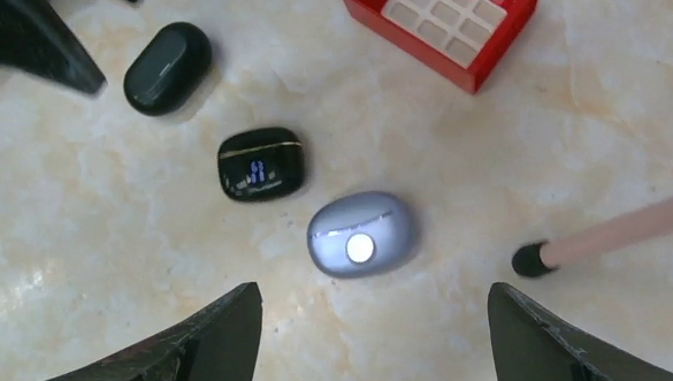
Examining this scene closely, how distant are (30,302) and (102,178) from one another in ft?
0.328

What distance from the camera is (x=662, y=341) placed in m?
0.253

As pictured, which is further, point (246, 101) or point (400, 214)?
point (246, 101)

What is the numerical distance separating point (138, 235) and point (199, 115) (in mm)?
90

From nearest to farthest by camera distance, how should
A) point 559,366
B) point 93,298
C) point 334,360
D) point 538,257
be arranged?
1. point 559,366
2. point 538,257
3. point 334,360
4. point 93,298

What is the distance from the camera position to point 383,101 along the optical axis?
31.6 centimetres

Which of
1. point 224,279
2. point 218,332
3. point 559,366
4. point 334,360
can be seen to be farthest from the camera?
point 224,279

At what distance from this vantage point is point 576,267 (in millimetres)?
271

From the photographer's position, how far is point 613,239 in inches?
8.09

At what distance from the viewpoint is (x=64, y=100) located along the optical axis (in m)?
0.378

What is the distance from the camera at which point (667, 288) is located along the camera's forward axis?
0.842 ft

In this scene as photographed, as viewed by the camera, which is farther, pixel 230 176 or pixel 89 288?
pixel 89 288

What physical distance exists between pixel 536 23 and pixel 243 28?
19.0 centimetres

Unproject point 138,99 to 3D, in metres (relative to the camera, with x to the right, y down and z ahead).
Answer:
(-0.126, -0.057, 0.337)

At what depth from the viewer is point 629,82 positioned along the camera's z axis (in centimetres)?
27.9

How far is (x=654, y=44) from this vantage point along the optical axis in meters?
0.278

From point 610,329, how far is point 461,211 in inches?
4.25

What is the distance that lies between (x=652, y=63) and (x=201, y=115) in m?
0.284

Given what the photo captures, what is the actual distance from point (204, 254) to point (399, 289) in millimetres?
130

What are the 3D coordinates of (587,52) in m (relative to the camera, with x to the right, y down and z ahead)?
(0.149, -0.082, 0.288)

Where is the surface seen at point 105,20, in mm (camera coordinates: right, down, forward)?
(-163, -120, 379)

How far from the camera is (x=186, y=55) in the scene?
0.332 m

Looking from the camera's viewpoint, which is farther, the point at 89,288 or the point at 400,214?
the point at 89,288
